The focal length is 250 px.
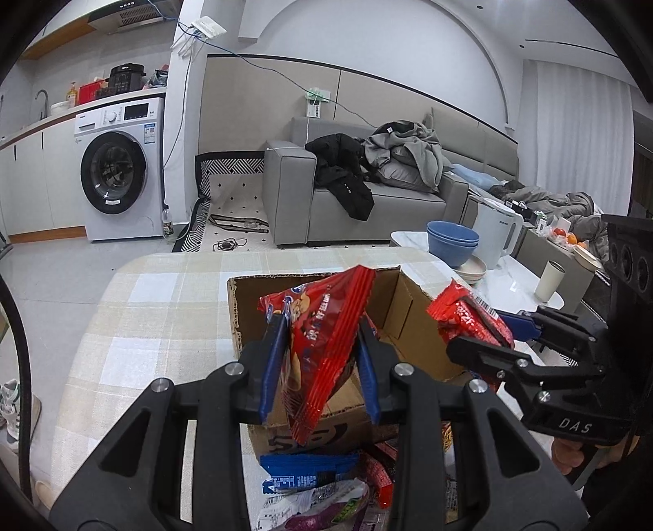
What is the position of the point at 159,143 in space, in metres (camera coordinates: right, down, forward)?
(-1.097, -0.789, 1.301)

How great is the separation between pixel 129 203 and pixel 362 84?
236.2 cm

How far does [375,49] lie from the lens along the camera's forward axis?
193.9 centimetres

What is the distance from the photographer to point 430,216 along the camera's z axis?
6.739ft

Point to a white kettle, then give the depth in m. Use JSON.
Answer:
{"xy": [496, 233], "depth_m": 0.933}

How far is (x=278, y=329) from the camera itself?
0.106 metres

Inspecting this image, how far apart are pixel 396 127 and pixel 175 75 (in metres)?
1.928

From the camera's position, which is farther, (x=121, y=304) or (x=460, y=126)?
(x=460, y=126)

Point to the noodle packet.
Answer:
[469, 322]

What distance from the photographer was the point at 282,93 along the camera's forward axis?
6.321 ft

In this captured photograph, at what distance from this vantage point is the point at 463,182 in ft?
6.814

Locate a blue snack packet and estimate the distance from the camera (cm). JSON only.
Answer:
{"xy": [310, 469], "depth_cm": 16.6}

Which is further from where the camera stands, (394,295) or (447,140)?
(447,140)

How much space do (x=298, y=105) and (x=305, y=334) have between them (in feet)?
8.001

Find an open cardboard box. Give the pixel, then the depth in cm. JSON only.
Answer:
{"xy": [412, 302], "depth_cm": 32.4}

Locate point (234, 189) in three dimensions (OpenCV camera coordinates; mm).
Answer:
(-838, -685, 2254)

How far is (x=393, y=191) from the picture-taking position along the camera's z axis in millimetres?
1941

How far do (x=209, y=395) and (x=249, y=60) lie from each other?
2.512 meters

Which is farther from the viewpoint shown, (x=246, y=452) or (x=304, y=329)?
(x=246, y=452)

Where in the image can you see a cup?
[549,280]

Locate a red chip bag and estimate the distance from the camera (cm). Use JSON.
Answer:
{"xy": [326, 326], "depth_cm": 9.9}

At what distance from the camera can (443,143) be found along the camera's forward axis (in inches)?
103.33

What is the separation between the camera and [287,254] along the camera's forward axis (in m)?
0.541
